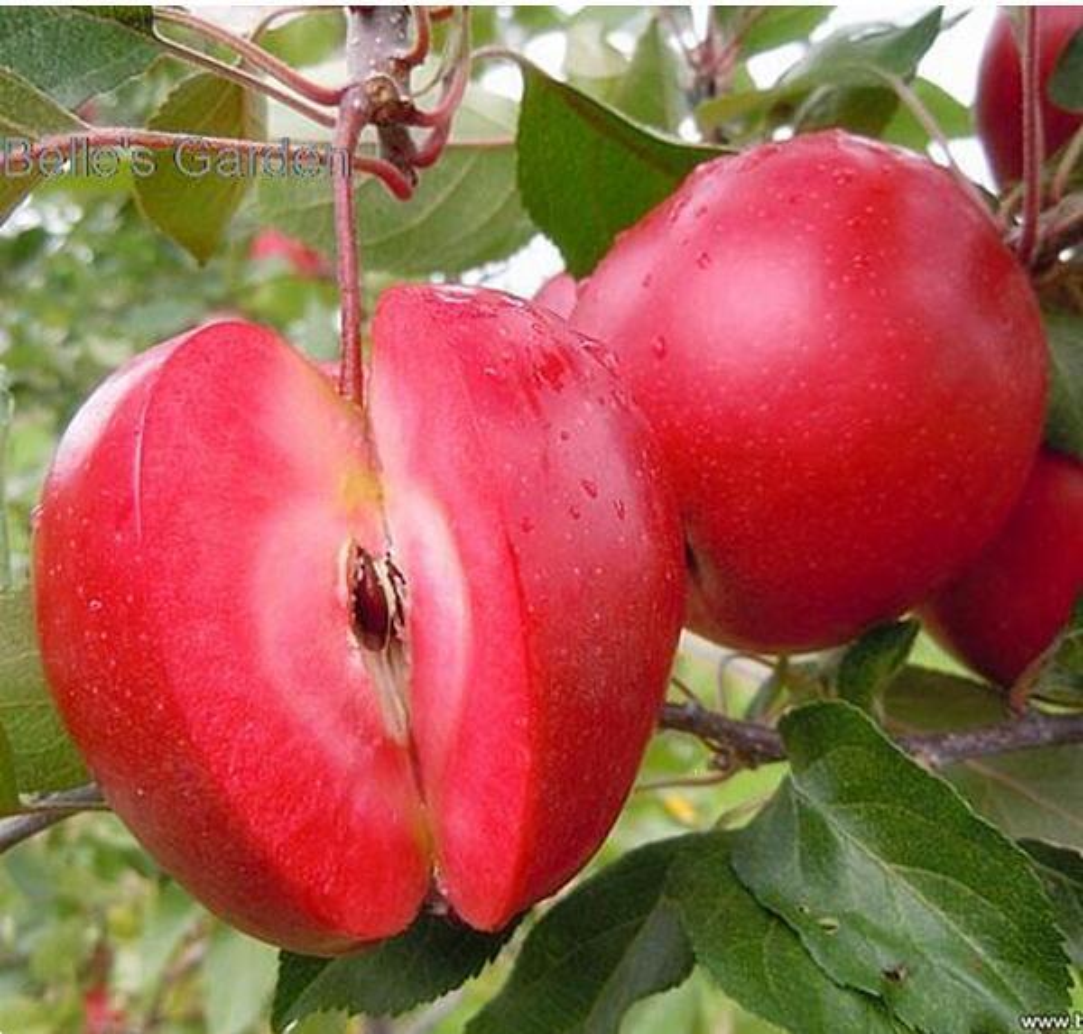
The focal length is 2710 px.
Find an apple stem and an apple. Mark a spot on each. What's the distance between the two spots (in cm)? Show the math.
Apple stem: pixel (347, 244), depth ~ 31.6 cm
Apple: pixel (365, 612), depth ~ 31.0 cm
Difference in the image plane ~ 4.3 cm
Depth difference = 31.6 - 31.0 = 0.6 cm
Straight-line distance = sqrt(difference in the image plane**2 + depth difference**2) = sqrt(4.3**2 + 0.6**2) = 4.3 cm
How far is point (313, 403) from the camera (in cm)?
31.2
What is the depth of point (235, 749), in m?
0.29
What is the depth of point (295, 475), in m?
0.30
